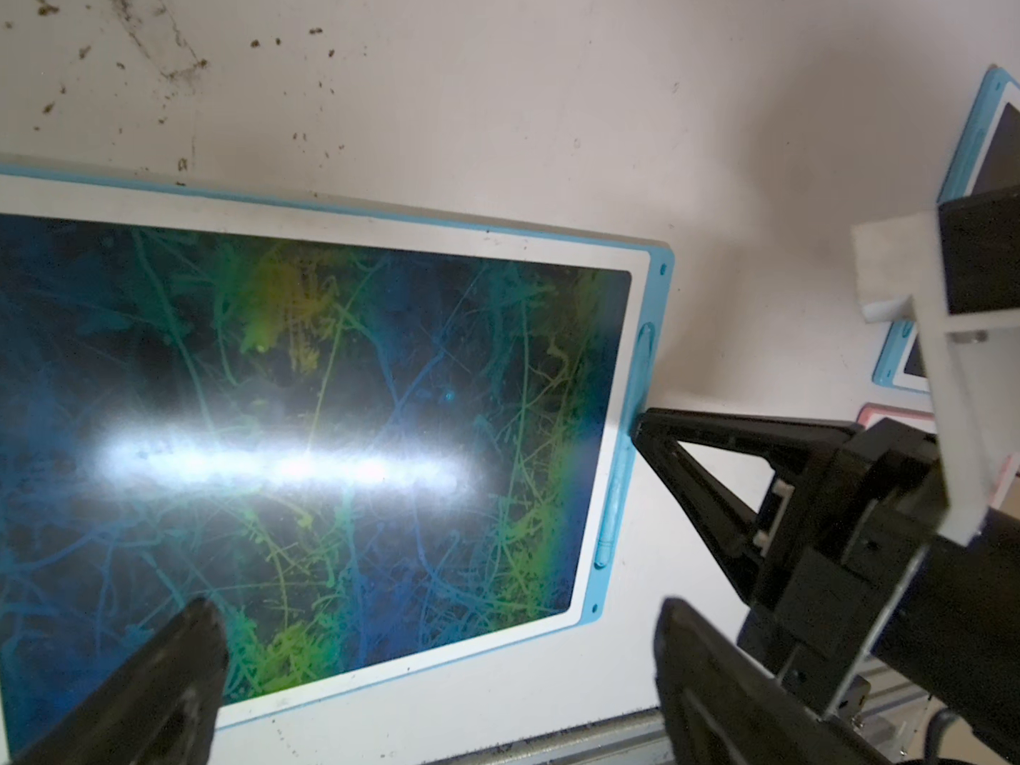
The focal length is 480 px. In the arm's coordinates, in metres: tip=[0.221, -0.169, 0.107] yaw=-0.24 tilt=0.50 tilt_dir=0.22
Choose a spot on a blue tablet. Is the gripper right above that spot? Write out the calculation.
Blue tablet: pixel (1001, 130)
Going straight down, the gripper lands at: (327, 438)
Offset right in the picture ≈ 0.427 m
Offset up in the picture ≈ 0.122 m
Picture right, in the arm's axes = (cos(yaw), sin(yaw)) = (cos(-0.24), sin(-0.24)) = (0.971, -0.238)
Picture up, in the arm's axes = (-sin(yaw), cos(yaw)) = (0.238, 0.971)
Move = offset right · picture right + offset up · picture up = 0.427 · (0.971, -0.238) + 0.122 · (0.238, 0.971) = (0.444, 0.017) m
New position = tip + move = (0.221, -0.169) + (0.444, 0.017) = (0.665, -0.152) m
Distance to move = √(0.444² + 0.017²) = 0.444 m
Lined up (within 0.02 m)? 0.444 ≥ 0.02, so no
